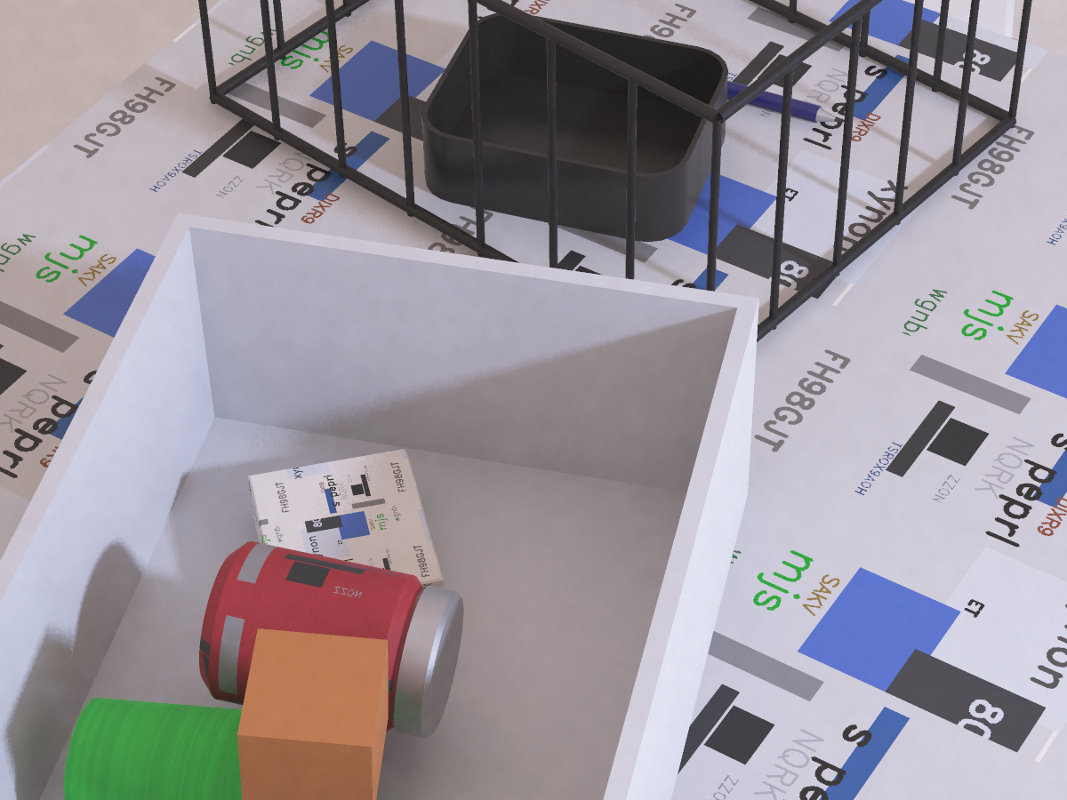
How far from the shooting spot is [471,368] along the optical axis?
1.214m

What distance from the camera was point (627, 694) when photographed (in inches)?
45.34

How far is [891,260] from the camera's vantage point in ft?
4.442

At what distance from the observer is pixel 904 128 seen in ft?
4.365

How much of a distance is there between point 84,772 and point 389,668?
4.94 inches

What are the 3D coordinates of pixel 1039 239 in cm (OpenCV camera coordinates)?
(25.4, -8.0, 136.4)

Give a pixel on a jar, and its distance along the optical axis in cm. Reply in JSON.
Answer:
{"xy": [334, 610], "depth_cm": 107.7}

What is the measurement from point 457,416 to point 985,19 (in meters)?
0.917

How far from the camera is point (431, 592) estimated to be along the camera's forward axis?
1091 millimetres

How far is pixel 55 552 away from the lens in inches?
42.90

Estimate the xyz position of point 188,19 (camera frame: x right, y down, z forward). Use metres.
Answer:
(-0.356, -0.394, 2.813)

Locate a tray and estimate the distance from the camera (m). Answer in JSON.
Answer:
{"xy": [580, 129], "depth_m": 1.427}

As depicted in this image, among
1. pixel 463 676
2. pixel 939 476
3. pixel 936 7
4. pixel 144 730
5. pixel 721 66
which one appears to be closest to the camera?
pixel 144 730

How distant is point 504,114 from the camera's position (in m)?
1.437

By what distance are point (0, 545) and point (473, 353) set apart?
0.230 metres

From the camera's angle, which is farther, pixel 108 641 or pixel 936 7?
pixel 936 7

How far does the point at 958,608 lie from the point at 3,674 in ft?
1.357

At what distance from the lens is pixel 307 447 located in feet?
4.136

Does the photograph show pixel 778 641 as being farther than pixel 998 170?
No
